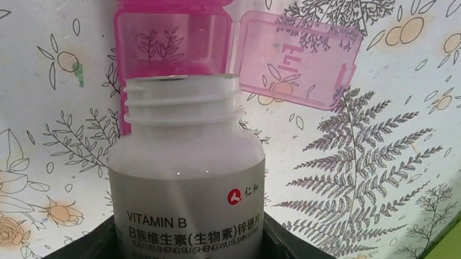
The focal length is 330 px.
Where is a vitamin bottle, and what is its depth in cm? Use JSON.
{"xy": [187, 173], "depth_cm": 8.6}
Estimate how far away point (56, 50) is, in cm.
12.8
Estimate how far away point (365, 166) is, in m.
0.19
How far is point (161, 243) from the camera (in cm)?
9.3
